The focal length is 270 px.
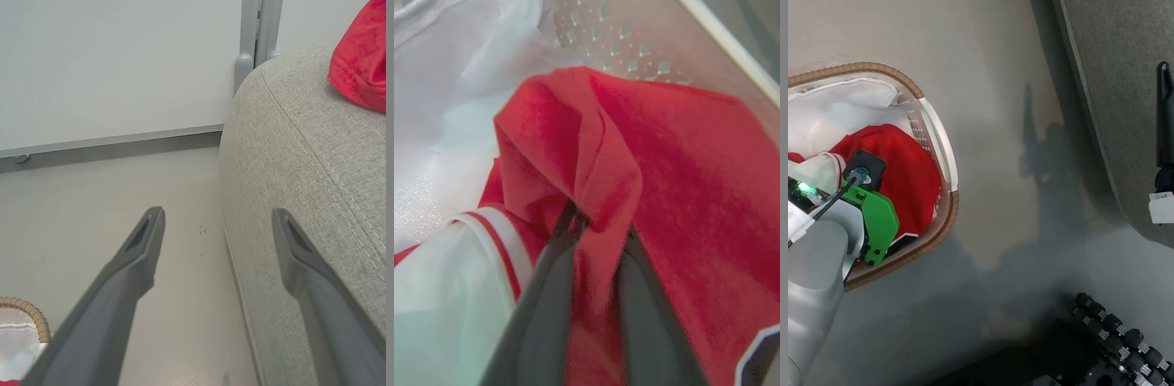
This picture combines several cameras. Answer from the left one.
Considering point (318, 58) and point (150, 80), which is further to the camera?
point (150, 80)

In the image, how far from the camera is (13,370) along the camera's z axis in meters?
0.359

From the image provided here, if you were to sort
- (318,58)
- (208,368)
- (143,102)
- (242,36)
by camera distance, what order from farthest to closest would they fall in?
(143,102) → (242,36) → (208,368) → (318,58)

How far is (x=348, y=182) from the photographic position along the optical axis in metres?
0.165

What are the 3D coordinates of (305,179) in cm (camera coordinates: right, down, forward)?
(8.1, -1.0, 18.8)

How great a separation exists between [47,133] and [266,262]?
588mm

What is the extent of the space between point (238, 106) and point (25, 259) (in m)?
0.490

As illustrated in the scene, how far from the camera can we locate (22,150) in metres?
0.642

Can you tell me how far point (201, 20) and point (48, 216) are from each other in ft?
1.652

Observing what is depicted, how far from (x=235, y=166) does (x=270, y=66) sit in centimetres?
11.9

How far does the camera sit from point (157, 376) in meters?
0.380

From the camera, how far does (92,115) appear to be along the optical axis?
0.600 m

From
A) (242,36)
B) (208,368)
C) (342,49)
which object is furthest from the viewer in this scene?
(242,36)

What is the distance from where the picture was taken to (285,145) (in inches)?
8.49

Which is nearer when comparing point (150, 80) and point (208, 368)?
point (208, 368)

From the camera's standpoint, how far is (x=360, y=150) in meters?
0.171

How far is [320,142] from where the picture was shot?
192mm

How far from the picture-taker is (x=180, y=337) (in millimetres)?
412

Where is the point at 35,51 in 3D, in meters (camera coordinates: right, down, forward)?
(-0.287, -0.258, 0.494)

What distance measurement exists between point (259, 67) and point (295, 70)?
0.059 meters

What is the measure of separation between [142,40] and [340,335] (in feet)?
1.843

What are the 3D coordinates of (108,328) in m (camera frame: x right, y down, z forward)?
(-0.020, 0.033, 0.065)

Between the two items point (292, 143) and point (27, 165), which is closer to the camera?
point (292, 143)
